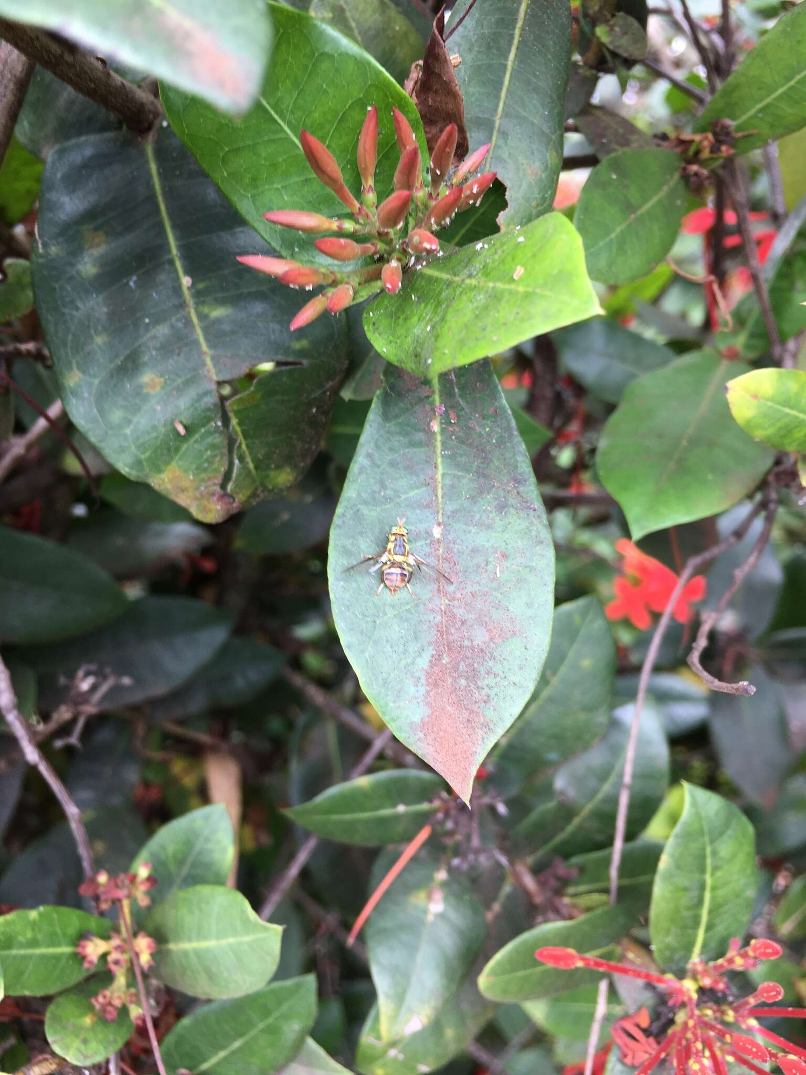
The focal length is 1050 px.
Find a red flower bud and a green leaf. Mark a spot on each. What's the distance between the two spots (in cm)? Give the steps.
Red flower bud: pixel (368, 146), depth ≈ 14.8 cm
Green leaf: pixel (479, 562), depth ≈ 15.8 cm
Difference in the image plane ≈ 6.1 cm
Depth difference = 15.8 - 14.8 = 1.0 cm
Straight-line distance = √(difference in the image plane² + depth difference²) = √(6.1² + 1.0²) = 6.2 cm
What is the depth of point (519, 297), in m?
0.133
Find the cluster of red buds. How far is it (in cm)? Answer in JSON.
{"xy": [373, 219], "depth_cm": 15.6}
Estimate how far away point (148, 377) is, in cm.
17.6
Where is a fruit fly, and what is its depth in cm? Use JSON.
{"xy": [396, 562], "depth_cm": 15.8}
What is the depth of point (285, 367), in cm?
17.8
